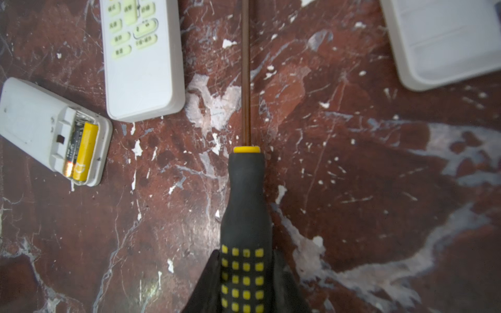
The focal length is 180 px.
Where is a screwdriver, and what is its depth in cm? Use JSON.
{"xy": [254, 289], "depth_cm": 6.7}
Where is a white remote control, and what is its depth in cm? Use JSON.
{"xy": [141, 31], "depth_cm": 10.7}
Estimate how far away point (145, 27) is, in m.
0.106
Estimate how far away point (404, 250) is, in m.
0.080
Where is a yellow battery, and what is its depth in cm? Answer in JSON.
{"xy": [87, 142], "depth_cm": 13.3}
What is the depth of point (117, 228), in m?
0.140
